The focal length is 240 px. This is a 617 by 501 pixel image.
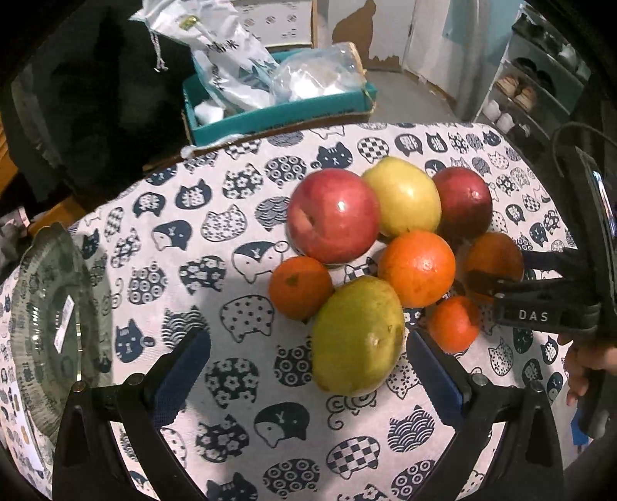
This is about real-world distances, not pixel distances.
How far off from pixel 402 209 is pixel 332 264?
2.77 inches

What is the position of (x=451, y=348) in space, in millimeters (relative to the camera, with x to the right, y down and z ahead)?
(110, 68, 147)

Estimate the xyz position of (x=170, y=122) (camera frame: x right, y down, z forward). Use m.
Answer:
(-0.328, -0.330, 0.429)

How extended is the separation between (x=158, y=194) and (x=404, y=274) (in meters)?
0.238

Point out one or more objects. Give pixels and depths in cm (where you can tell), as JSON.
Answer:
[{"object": "teal box", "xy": [270, 116], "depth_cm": 32.7}, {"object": "clear glass plate", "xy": [50, 332]}, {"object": "cat-print tablecloth", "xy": [239, 389], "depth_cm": 14.8}]

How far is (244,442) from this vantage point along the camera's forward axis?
128 mm

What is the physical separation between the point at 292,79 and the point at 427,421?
0.521m

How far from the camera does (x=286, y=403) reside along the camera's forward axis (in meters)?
0.148

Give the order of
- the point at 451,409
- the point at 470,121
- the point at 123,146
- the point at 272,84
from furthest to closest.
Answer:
the point at 470,121, the point at 123,146, the point at 272,84, the point at 451,409

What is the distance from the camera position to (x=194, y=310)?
16.5cm

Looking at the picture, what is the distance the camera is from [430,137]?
0.256 m

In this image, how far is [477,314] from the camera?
0.486ft

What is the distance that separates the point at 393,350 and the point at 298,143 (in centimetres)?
21.8

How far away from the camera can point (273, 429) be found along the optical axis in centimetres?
13.7

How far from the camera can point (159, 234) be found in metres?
0.186

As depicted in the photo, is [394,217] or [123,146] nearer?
[394,217]

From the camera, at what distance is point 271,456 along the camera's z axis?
0.126 meters

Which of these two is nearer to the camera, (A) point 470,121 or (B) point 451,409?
(B) point 451,409
